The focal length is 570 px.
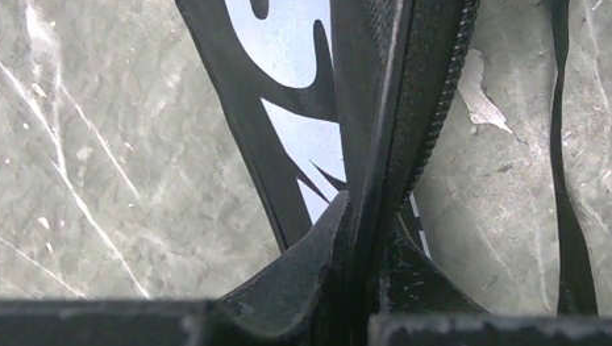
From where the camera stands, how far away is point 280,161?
0.24 m

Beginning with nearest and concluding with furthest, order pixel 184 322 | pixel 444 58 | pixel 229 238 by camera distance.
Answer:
pixel 184 322 → pixel 444 58 → pixel 229 238

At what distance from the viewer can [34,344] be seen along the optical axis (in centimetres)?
3.6

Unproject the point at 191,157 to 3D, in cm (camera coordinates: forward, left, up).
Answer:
(25.3, 4.8, 0.7)

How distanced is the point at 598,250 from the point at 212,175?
16.3 cm

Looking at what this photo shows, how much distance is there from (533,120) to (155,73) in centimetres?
15.2

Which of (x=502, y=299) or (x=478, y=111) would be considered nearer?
(x=478, y=111)

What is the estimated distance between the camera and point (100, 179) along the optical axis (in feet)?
0.89

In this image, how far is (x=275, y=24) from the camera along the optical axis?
8.36 inches

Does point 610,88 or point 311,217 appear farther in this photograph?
point 311,217

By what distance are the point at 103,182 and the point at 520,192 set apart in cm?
18.4

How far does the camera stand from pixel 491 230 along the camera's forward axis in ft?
0.74

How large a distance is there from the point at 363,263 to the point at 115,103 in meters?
0.19

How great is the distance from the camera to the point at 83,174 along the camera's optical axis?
27.5 centimetres

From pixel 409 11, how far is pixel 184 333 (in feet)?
0.23

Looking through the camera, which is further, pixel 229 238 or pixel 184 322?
pixel 229 238

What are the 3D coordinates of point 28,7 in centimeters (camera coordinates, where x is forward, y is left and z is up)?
(24.8, 11.3, 6.9)

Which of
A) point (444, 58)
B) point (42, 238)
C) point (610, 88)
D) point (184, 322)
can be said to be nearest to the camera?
point (184, 322)

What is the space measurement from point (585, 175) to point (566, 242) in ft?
0.10

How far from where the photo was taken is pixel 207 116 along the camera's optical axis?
242 millimetres

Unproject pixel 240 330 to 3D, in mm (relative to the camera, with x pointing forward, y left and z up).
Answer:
(42, 4, -11)

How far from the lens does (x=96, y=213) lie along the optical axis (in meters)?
0.28

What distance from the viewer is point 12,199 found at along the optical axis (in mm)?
293
